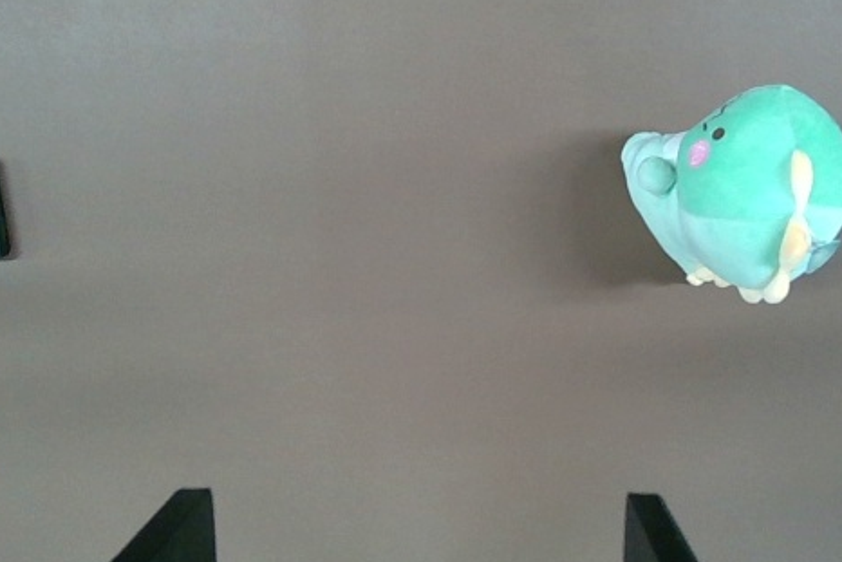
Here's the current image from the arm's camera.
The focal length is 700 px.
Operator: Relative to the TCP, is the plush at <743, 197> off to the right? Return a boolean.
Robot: True
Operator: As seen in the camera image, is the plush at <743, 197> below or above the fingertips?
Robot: Above.
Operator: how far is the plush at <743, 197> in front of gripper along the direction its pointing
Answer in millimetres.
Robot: Approximately 253 millimetres.
